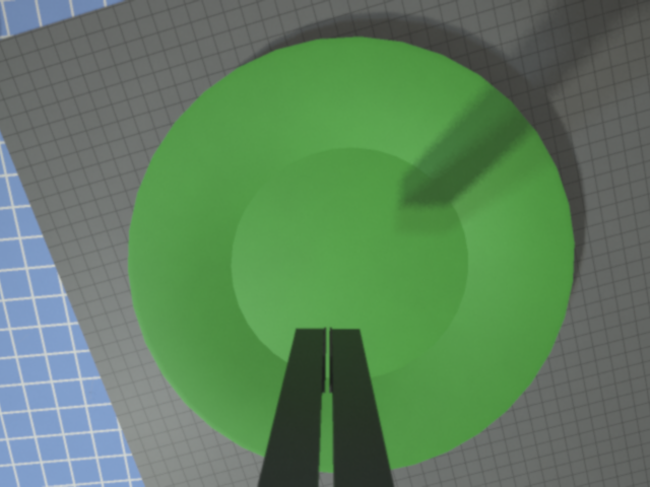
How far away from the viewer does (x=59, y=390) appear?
220 mm

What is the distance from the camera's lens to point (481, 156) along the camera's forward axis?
7.20 inches

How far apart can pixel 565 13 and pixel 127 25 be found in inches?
8.63

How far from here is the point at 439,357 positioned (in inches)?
8.08

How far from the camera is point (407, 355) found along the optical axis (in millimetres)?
208

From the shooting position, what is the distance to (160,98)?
0.193 meters

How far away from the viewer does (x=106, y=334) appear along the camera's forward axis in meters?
0.213

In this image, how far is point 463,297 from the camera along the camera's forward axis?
20.2 centimetres

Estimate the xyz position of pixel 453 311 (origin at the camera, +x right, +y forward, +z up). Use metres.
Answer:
(0.071, 0.204, -0.038)

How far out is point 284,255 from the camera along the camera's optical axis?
0.200 meters

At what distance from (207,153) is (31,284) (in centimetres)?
12.8

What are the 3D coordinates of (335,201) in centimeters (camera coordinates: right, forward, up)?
(0.6, 19.5, 2.2)

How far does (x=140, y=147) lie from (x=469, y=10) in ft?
0.597

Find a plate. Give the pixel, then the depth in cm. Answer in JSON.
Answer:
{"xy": [352, 237], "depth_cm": 19.8}

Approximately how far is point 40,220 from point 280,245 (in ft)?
0.429
